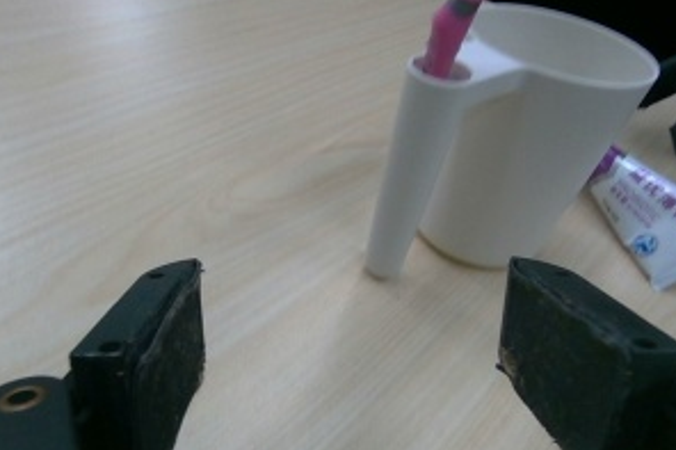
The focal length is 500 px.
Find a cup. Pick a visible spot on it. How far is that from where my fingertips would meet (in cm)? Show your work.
Where the fingertips would meet: pixel (360, 284), depth ≈ 11.2 cm
Cup: pixel (505, 133), depth ≈ 18.6 cm
Forward = object depth - fingertip depth = 18.6 - 11.2 = 7.4 cm
Right of the fingertips ≈ 6.2 cm
Down from the fingertips ≈ -5.2 cm
Straight-line distance = sqrt(forward^2 + right^2 + down^2) = sqrt(7.4^2 + 6.2^2 + (-5.2)^2) = 11.0 cm
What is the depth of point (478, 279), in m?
0.239
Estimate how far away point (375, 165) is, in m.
0.296
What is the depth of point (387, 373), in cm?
19.4
